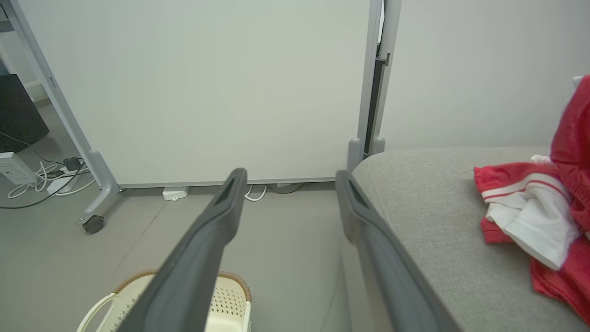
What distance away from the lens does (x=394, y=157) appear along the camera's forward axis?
45.3 centimetres

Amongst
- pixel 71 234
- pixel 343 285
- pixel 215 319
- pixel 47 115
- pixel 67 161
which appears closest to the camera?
pixel 215 319

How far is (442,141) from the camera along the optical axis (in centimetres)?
76.4

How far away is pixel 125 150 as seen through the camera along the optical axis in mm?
808

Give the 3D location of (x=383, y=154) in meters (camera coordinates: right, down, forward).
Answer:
(0.195, -0.022, 0.485)

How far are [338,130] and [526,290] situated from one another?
1.970 ft

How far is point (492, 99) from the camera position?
26.62 inches

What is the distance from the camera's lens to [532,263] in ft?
0.703

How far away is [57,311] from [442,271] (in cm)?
89.7

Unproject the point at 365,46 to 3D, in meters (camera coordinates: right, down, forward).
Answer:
(0.199, -0.326, 0.614)

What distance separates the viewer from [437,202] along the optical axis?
1.048 ft

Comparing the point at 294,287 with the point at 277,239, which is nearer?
the point at 294,287

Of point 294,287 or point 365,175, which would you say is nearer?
point 365,175

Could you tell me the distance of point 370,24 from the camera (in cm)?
58.5

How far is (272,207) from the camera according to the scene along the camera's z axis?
0.845 m

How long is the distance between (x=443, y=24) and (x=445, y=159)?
414mm

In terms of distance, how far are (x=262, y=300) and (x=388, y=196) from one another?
1.411ft

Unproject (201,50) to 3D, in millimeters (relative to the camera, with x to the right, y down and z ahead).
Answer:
(-259, -322, 625)

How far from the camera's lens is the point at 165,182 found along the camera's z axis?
2.906 ft

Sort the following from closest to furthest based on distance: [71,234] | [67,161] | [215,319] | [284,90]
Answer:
[215,319] < [284,90] < [71,234] < [67,161]

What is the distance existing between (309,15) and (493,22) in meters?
0.492

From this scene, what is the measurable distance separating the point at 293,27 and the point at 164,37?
1.180 ft

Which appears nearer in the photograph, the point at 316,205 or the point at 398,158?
the point at 398,158
